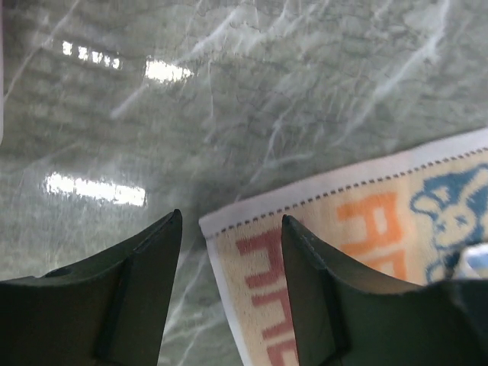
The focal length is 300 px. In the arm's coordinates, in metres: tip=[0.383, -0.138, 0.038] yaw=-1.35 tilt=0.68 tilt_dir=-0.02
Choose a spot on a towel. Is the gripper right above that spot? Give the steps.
Towel: at (402, 213)
Going straight down, the gripper lands at: (225, 206)
Offset right in the picture ≈ 0.111 m
Offset up in the picture ≈ -0.008 m
Picture right, in the arm's axes = (cos(yaw), sin(yaw)) = (cos(-1.35), sin(-1.35)) = (0.219, -0.976)
Picture up, in the arm's axes = (-sin(yaw), cos(yaw)) = (0.976, 0.219)
Move = offset right × picture right + offset up × picture up = 0.111 × (0.219, -0.976) + (-0.008) × (0.976, 0.219) = (0.017, -0.110) m
Goal = tip + move = (0.383, -0.138) + (0.017, -0.110) = (0.400, -0.248) m
Distance to move = √(0.017² + (-0.110)²) = 0.111 m
Lined up (within 0.02 m)? 0.111 ≥ 0.02, so no
